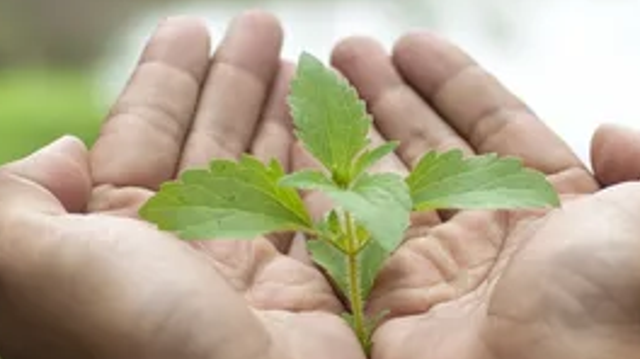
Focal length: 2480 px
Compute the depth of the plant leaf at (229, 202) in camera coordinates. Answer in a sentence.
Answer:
That's 61.0 cm.
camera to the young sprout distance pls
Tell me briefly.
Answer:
62.2 cm from the camera.
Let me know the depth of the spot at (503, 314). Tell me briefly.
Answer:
59.2 cm.
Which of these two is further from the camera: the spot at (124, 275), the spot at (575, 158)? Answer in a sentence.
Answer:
The spot at (575, 158) lies farther out.
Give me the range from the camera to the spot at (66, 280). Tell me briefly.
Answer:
Estimated at 57.4 cm.
